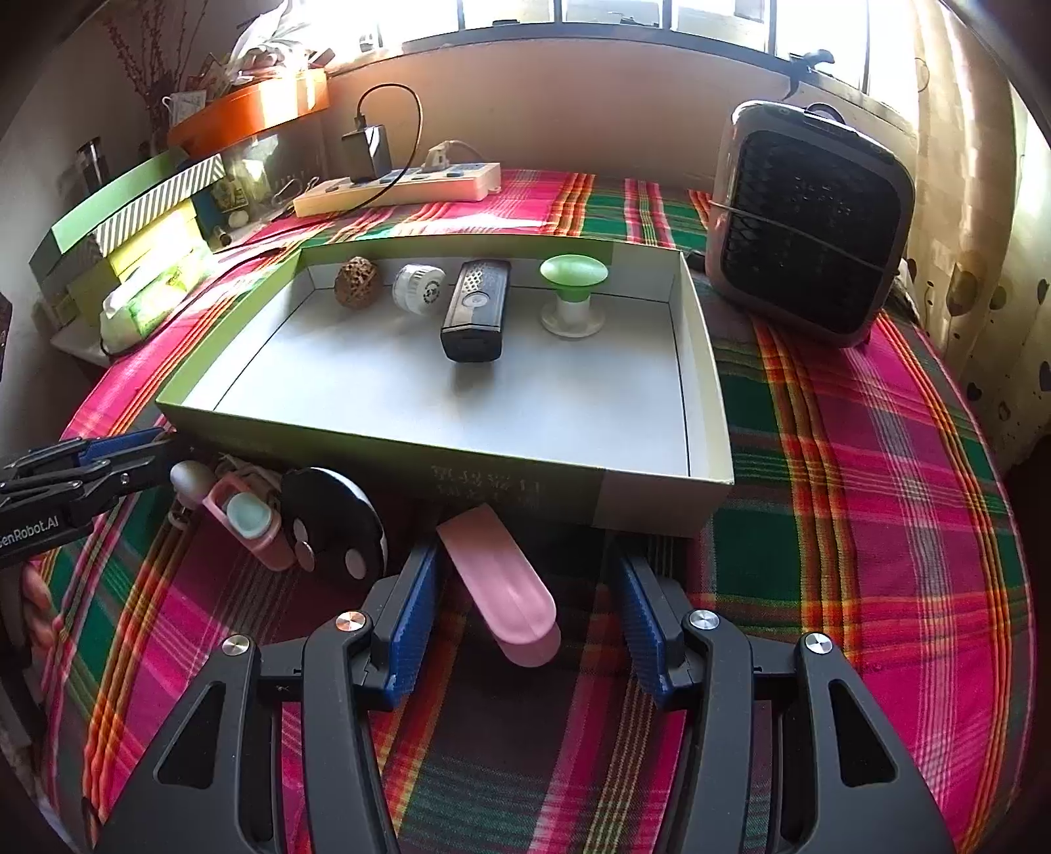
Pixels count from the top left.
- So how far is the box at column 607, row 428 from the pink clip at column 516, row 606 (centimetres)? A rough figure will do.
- ~9 cm
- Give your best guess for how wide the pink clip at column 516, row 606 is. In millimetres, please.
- ~17 mm
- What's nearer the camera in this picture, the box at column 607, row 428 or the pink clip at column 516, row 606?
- the pink clip
